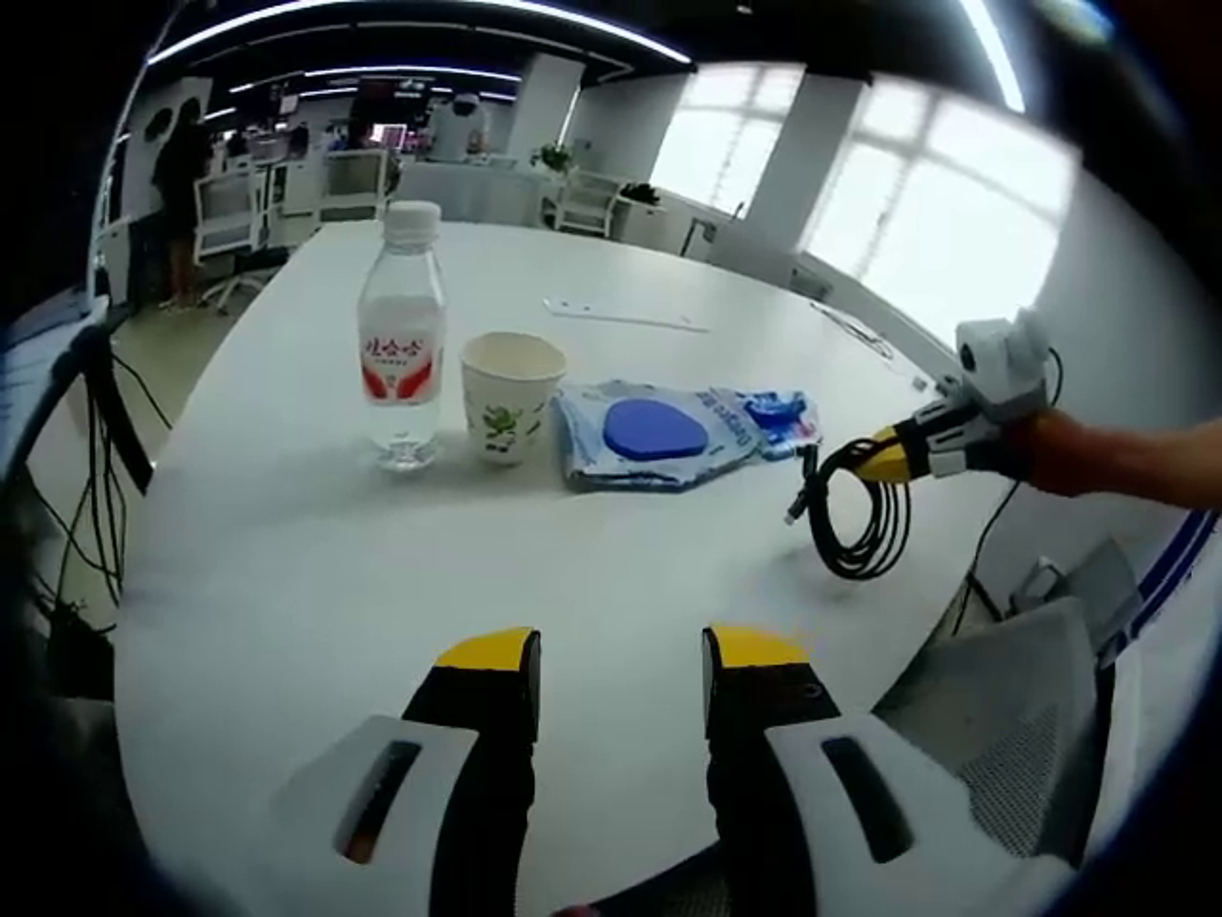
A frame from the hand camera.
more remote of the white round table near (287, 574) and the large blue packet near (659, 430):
large blue packet
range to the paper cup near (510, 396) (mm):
246
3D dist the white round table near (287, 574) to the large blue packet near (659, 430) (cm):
31.8
